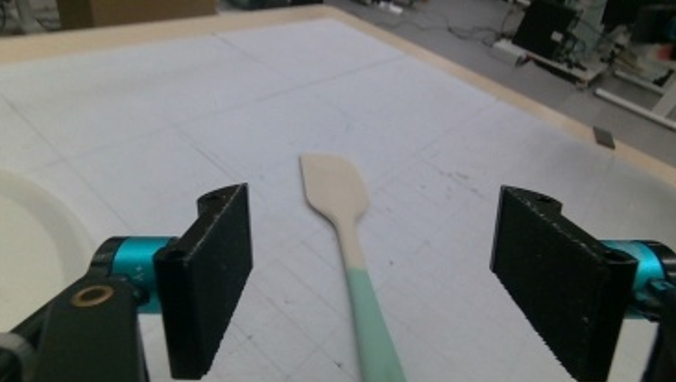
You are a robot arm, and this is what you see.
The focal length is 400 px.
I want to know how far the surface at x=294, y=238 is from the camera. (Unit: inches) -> around 8.8 inches
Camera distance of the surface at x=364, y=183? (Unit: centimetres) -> around 27.6 centimetres
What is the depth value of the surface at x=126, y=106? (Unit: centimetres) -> around 28.6 centimetres
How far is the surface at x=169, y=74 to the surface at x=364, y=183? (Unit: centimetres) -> around 19.3 centimetres
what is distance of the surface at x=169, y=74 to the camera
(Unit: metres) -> around 0.334 metres
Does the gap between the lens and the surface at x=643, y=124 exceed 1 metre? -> yep
